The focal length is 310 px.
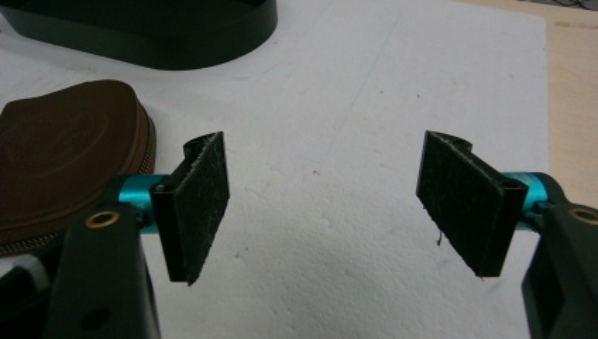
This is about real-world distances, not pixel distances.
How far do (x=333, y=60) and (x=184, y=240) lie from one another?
8.28 inches

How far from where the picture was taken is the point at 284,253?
0.481ft

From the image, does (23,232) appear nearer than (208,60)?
Yes

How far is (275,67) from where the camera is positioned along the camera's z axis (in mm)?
246

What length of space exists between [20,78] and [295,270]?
280 mm

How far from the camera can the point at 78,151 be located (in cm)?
15.9

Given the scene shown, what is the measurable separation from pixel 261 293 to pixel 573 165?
0.184m

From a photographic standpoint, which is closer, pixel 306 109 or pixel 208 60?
pixel 306 109

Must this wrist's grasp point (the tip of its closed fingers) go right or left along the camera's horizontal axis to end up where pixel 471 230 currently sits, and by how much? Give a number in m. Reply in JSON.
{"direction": "right", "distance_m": 0.037}

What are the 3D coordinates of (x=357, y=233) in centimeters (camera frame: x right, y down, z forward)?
(2.9, 3.2, 15.1)

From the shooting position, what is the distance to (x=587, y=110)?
19.9 centimetres

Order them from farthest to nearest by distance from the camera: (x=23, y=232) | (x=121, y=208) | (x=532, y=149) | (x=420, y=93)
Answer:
(x=420, y=93) > (x=532, y=149) > (x=23, y=232) > (x=121, y=208)

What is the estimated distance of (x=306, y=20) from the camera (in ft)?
0.959

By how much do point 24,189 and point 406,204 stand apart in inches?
7.38

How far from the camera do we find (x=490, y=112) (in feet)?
0.660

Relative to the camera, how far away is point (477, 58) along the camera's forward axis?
0.787ft

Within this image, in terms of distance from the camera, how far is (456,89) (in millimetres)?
217

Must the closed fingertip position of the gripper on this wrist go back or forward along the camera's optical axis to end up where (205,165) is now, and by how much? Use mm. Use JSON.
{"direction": "back", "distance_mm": 23}

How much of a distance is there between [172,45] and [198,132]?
0.081 metres

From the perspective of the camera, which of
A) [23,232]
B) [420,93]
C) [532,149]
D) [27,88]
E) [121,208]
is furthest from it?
[27,88]

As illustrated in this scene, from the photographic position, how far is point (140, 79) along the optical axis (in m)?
0.243

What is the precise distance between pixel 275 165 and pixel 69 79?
0.197 metres

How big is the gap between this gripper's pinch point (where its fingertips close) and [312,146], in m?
0.080

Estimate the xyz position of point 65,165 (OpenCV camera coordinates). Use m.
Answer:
(-0.117, -0.002, 0.153)

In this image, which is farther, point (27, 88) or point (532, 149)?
point (27, 88)

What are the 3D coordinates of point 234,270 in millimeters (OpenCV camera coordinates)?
(-30, 47, 142)

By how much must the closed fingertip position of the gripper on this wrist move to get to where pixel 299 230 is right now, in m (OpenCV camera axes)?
(-0.008, 0.024, 0.041)
